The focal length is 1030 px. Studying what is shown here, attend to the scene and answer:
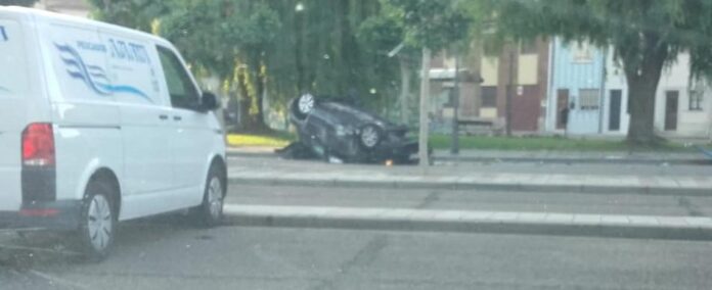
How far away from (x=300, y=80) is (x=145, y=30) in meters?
5.15

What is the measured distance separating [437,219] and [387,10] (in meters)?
12.2

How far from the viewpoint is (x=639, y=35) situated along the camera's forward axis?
1116 inches

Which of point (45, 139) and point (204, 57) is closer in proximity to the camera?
point (45, 139)

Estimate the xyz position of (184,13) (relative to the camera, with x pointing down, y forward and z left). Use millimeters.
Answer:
(-3488, 27219, 4547)

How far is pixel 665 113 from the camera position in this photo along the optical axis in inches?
2069

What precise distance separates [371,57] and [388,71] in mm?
1043

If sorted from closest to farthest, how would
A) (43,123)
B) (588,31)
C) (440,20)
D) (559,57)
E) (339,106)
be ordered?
(43,123) → (440,20) → (339,106) → (588,31) → (559,57)

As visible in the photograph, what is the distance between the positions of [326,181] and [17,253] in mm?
7873

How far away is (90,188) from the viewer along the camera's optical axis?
27.5ft

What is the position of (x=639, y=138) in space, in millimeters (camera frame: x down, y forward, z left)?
(-194, 29969, -8294)

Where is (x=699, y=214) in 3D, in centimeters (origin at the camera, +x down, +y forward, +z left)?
(86, 1255, -420)

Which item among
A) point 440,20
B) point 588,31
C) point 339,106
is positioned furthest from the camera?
point 588,31

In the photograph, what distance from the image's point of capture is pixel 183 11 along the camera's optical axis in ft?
89.7

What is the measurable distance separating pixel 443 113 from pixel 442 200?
1633 inches

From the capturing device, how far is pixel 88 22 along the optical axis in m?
8.89

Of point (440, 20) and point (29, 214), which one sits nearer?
point (29, 214)

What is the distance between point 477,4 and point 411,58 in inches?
94.0

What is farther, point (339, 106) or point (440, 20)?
point (339, 106)

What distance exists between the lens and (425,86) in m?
17.9

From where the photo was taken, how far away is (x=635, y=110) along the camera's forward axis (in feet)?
98.8

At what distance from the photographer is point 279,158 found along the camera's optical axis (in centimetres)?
2505

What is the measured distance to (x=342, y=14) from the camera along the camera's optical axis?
30.5 meters
